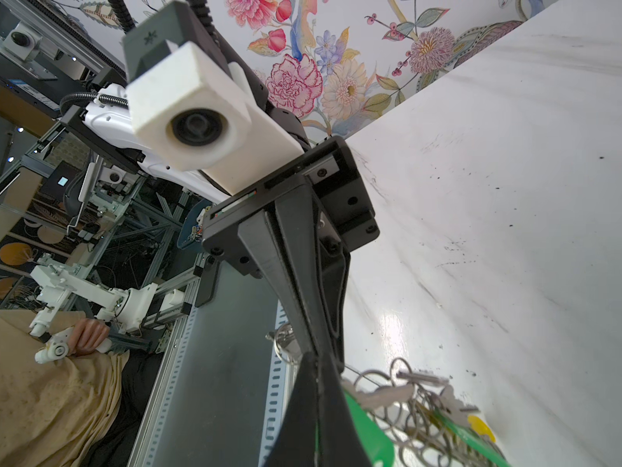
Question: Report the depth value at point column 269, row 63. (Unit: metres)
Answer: Around 0.574 metres.

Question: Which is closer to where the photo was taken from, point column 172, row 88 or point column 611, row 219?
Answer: Point column 172, row 88 is closer.

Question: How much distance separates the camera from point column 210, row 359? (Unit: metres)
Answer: Roughly 0.601 metres.

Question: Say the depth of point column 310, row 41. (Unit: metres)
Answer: 0.535 metres or so.

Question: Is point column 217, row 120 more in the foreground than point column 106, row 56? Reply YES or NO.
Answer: YES.

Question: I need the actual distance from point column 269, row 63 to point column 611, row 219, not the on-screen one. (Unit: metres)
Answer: About 0.614 metres apart.

